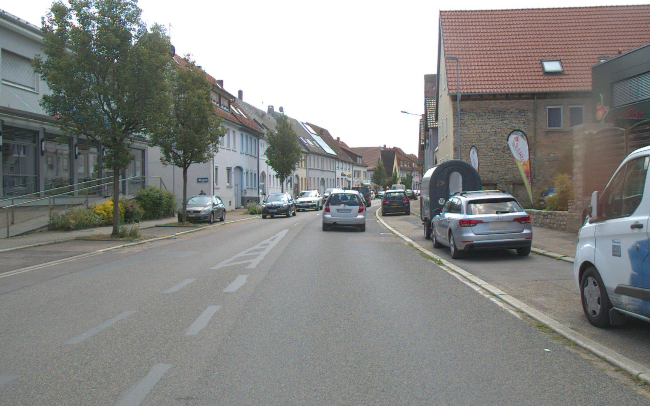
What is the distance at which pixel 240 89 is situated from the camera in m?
73.9

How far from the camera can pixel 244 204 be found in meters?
52.4

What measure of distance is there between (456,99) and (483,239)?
25.4m

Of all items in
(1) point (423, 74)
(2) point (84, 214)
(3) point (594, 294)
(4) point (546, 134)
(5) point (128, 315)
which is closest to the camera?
(3) point (594, 294)

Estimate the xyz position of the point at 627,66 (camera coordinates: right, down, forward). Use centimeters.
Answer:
(1445, -622, 2856)

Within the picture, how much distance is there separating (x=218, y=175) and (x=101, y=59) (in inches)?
940

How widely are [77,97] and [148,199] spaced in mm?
11688

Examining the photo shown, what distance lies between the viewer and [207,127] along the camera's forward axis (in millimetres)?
29192

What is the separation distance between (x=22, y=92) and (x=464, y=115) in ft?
79.5

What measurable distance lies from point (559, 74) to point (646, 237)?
1331 inches

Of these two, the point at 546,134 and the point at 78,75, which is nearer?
the point at 78,75

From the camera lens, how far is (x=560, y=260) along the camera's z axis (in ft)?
39.4

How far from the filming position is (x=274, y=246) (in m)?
16.9

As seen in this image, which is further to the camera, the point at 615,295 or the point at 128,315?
the point at 128,315

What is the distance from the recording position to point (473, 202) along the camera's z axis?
1356 centimetres

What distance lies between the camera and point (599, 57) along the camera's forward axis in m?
37.4

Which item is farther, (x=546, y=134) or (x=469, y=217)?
(x=546, y=134)

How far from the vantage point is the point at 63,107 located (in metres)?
20.7

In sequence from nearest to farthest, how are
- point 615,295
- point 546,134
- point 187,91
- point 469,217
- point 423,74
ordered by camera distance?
point 615,295, point 469,217, point 187,91, point 546,134, point 423,74

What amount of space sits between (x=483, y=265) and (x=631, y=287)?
589cm

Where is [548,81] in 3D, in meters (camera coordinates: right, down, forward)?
(13.38, -6.90, 35.96)

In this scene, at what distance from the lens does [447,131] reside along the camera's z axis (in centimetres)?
3851

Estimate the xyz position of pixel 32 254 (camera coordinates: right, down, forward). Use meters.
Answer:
(-7.96, 1.33, 16.66)
